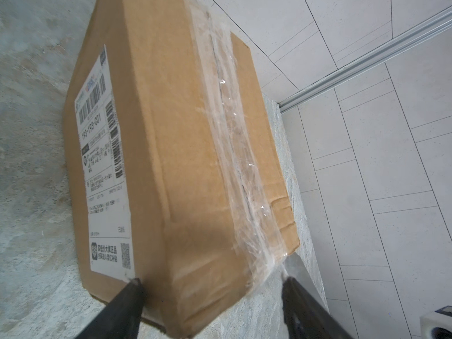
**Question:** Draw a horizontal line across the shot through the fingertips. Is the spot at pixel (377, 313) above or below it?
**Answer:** Below

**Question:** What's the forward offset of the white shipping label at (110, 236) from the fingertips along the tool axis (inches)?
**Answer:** 1.2 inches

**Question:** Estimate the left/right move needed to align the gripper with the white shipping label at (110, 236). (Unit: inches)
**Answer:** Left by 2.4 inches

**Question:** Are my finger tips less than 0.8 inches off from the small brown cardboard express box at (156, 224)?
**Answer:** No

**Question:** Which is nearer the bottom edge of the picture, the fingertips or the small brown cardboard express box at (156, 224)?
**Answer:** The fingertips

